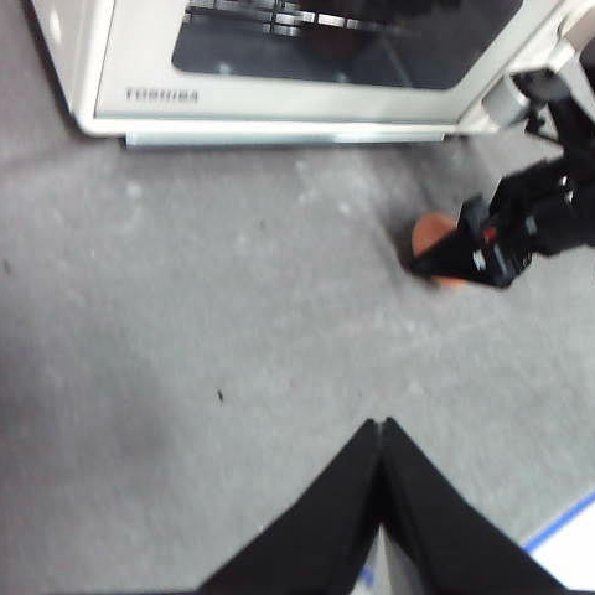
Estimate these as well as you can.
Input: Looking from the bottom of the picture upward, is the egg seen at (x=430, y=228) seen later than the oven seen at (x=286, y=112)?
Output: No
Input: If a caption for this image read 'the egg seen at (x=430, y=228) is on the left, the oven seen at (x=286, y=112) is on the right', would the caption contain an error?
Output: Yes
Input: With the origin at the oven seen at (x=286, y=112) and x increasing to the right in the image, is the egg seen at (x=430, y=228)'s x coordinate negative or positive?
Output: Positive
